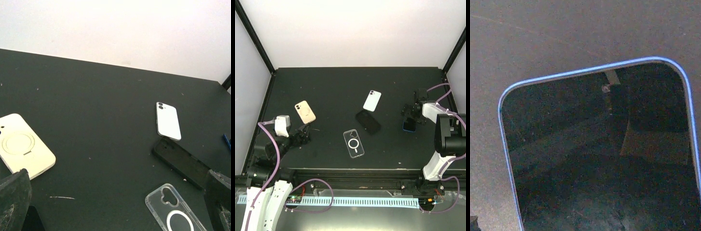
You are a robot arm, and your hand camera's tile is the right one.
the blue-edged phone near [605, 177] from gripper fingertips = 2 cm
